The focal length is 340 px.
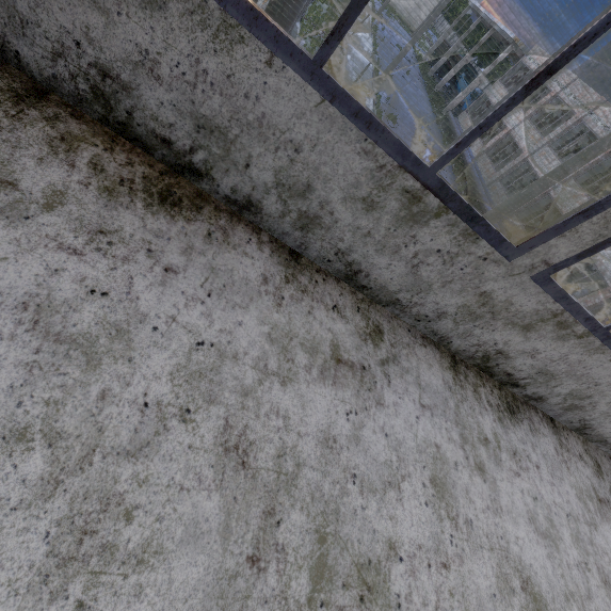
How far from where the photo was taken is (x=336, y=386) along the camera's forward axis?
182 cm

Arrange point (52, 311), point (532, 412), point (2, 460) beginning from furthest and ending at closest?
point (532, 412)
point (52, 311)
point (2, 460)

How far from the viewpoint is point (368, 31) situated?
113 feet

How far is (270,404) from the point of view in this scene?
1.52 meters

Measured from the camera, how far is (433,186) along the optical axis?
1705 millimetres

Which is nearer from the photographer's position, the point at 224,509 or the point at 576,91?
the point at 224,509

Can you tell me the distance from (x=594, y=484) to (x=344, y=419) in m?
3.03

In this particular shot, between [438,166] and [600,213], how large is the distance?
86 cm

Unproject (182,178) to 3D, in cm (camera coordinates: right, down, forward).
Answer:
(-68, -70, 182)

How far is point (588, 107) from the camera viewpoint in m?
22.4

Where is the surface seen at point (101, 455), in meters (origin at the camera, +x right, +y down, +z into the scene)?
(-0.64, 0.47, 1.06)

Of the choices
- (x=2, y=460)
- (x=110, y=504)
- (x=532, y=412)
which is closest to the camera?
(x=2, y=460)

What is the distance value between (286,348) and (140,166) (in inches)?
46.4

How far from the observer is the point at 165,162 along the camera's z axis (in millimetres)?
1772

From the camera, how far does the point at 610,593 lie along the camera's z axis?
2530 millimetres

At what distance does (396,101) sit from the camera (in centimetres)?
2672

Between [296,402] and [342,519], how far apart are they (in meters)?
0.51

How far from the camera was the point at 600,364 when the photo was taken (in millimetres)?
2655

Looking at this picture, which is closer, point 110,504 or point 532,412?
point 110,504

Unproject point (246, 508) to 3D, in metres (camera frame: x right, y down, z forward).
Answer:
(-0.22, 0.73, 1.26)

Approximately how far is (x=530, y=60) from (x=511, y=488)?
40.5 metres

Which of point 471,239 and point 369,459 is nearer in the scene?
point 369,459

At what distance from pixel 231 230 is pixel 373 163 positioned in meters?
0.82
